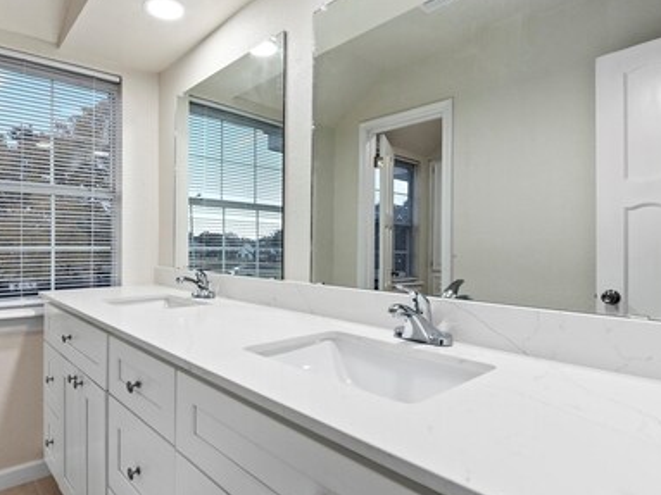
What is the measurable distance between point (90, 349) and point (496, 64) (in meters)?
1.46

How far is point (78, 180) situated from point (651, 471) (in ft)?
7.92

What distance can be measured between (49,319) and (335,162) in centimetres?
147

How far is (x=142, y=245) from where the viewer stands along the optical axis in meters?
2.33

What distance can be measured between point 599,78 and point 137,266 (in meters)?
2.21

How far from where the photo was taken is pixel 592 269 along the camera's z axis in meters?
0.94

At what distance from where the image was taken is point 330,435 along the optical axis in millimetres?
563

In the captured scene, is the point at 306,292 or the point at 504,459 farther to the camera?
the point at 306,292

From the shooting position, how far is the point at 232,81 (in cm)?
185

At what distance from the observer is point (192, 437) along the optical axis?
0.85 metres

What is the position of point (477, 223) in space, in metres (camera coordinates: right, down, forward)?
(0.36, -0.06, 1.11)

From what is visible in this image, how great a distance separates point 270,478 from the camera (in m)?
0.67

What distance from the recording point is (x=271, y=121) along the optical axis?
1.66m

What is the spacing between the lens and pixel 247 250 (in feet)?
5.89

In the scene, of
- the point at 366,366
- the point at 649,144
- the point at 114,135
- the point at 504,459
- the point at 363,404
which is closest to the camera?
the point at 504,459

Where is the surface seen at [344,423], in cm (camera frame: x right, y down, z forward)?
(1, 23, 56)

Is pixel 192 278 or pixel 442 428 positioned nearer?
pixel 442 428

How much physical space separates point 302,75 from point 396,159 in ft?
1.69

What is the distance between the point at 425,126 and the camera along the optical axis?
3.99ft

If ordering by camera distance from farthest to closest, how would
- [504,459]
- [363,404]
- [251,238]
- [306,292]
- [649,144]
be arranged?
[251,238] > [306,292] > [649,144] > [363,404] > [504,459]

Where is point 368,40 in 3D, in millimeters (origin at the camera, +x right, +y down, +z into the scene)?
(110, -649, 1340)

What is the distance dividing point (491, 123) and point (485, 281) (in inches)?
15.6

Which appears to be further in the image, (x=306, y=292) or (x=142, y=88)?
(x=142, y=88)
